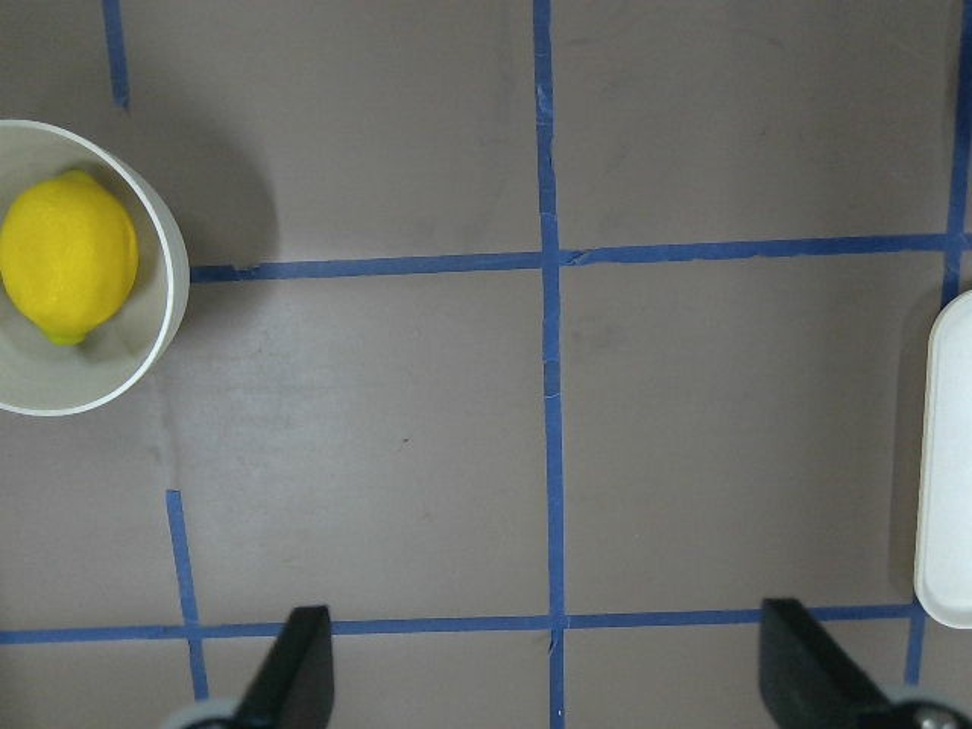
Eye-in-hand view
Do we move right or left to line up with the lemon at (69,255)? Looks like left.
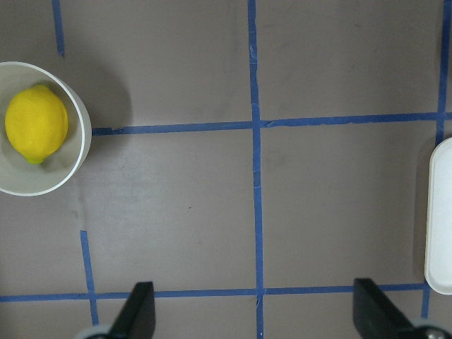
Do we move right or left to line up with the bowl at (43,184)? Looks like left.
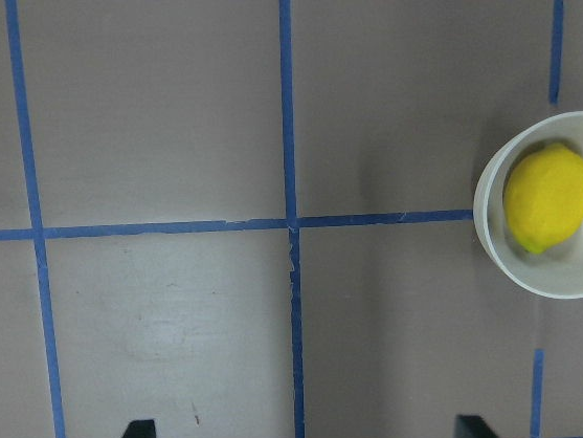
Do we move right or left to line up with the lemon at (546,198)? Looks like right.
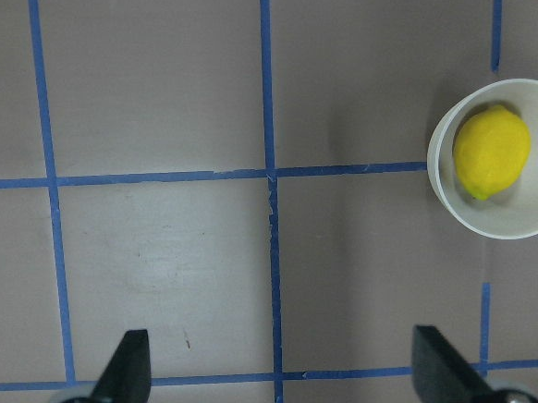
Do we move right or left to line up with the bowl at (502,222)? Looks like right.
